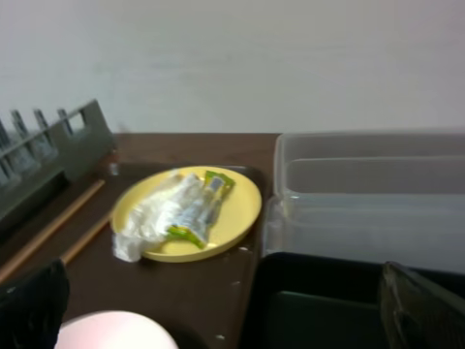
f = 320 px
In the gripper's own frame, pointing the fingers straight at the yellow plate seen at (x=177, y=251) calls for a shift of 4.6 cm to the left and 14.8 cm down.
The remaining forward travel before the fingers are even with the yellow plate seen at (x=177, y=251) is 20.4 cm.
